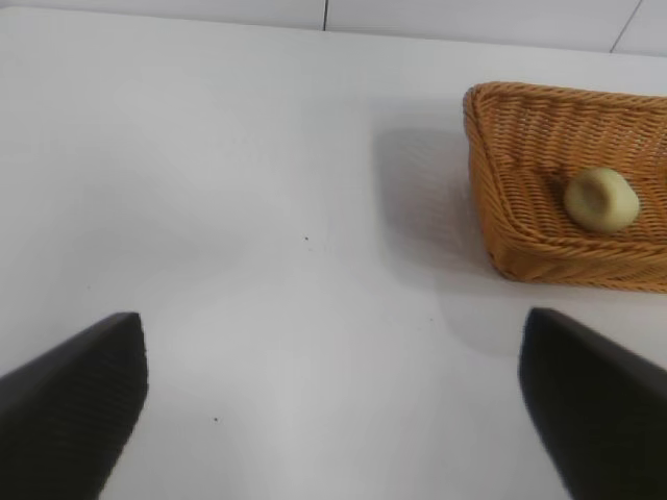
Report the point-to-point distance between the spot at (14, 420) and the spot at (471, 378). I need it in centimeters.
roughly 36.8 centimeters

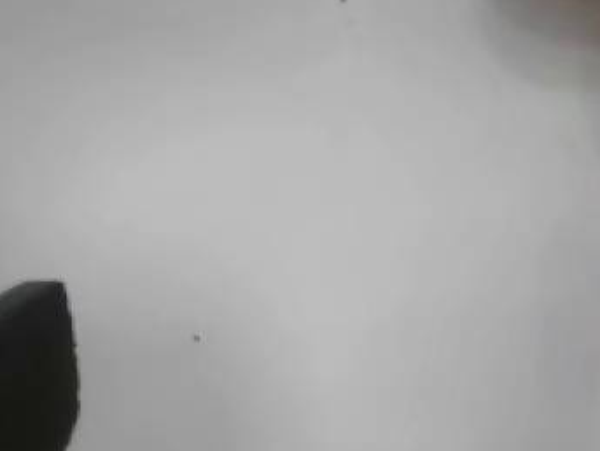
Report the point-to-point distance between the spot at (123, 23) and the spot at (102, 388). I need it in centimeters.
roughly 16.1 centimeters

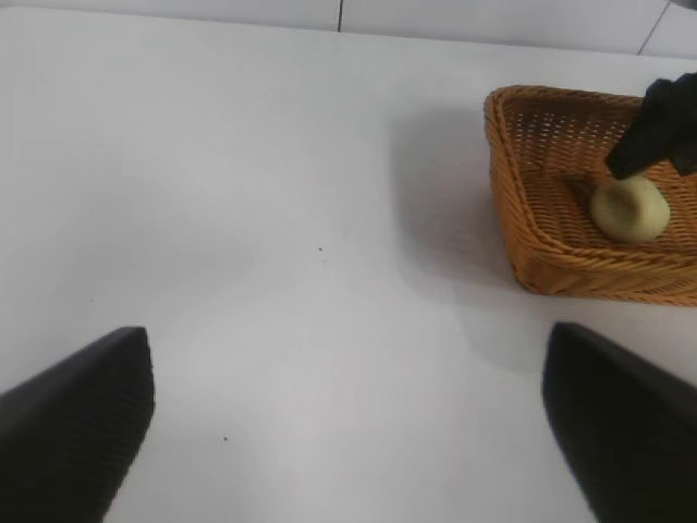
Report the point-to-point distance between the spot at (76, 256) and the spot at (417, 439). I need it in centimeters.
roughly 29.0 centimeters

